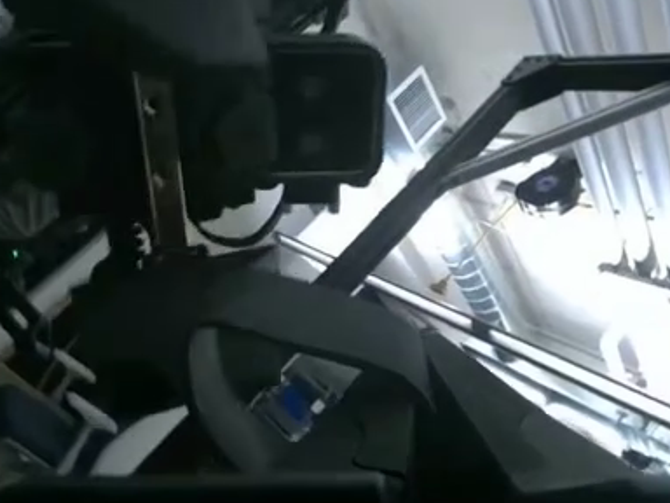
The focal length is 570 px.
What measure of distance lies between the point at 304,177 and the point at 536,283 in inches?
142.65

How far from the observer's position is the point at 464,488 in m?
0.073

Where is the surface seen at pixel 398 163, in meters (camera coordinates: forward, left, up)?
(3.331, -0.382, 0.519)

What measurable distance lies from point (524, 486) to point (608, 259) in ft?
8.311

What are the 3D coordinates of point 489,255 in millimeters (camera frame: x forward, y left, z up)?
(3644, -1014, -29)

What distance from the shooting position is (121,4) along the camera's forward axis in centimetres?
12.8

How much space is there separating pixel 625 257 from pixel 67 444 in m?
2.540

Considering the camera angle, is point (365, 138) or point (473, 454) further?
point (365, 138)

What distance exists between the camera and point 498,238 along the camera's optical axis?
357.6cm

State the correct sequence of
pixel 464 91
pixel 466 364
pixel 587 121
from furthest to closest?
1. pixel 464 91
2. pixel 587 121
3. pixel 466 364

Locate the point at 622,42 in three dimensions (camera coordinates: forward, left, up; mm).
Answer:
(1548, -812, 589)

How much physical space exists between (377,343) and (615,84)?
0.680 meters

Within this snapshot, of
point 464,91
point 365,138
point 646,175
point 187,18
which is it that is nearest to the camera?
point 187,18

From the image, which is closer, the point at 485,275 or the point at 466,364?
the point at 466,364

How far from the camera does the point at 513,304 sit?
3.808 metres

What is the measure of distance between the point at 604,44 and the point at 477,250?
206.5 centimetres

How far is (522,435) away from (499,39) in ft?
9.127

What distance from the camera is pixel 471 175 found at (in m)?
0.703

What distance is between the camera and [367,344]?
9.5 cm

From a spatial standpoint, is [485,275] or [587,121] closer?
[587,121]

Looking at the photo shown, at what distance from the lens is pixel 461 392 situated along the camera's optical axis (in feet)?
0.258

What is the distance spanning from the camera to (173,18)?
0.133 m

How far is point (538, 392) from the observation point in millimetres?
4143
